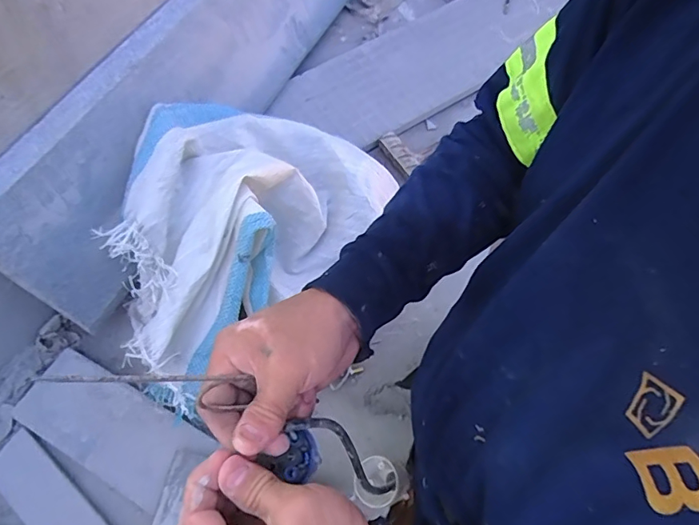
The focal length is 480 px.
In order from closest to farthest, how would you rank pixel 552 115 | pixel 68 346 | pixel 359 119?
pixel 552 115
pixel 68 346
pixel 359 119

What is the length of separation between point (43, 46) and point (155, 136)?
120mm

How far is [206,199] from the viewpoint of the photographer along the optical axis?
51.2 cm

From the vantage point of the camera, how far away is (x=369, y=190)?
0.60 m

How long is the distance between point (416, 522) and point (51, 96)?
0.56 meters

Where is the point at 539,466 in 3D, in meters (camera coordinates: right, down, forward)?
(0.098, 0.105, 0.247)

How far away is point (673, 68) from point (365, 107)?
1.882 feet

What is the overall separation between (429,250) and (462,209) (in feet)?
0.14

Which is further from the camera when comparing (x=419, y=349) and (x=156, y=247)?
(x=419, y=349)

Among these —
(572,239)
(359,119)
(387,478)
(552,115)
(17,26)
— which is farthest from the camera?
(359,119)

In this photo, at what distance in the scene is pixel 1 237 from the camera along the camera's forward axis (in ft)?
1.42

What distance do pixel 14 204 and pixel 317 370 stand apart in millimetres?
350

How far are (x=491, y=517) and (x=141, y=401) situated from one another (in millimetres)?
413

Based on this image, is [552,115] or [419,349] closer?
[552,115]

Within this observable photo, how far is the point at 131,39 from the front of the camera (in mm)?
517

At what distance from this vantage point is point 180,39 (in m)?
0.56

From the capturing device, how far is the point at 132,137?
1.706ft

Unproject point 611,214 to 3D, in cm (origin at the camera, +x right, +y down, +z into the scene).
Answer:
(11.9, -2.2, 22.0)

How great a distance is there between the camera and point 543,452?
0.25 metres

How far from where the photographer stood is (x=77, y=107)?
18.72 inches

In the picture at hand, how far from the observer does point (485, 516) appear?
302 mm

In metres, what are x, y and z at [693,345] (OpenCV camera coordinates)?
(0.129, 0.031, 0.181)
